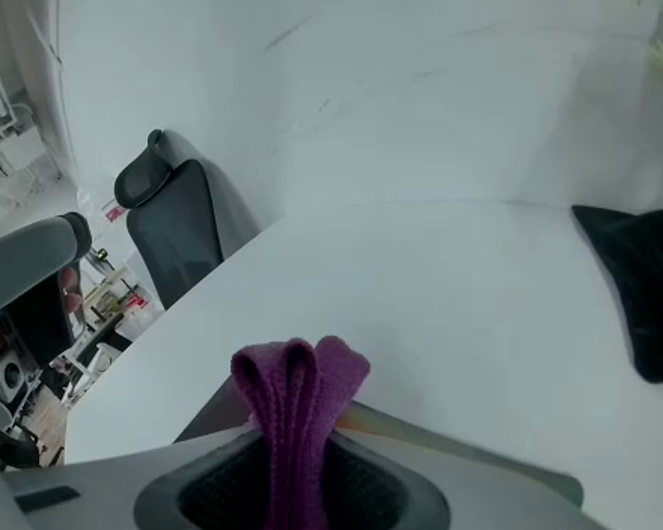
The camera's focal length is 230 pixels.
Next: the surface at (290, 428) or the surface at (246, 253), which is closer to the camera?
The surface at (290, 428)
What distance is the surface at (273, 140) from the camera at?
About 16.9 in
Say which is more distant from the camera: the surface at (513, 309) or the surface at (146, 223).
The surface at (146, 223)
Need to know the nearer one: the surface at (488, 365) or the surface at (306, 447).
The surface at (306, 447)
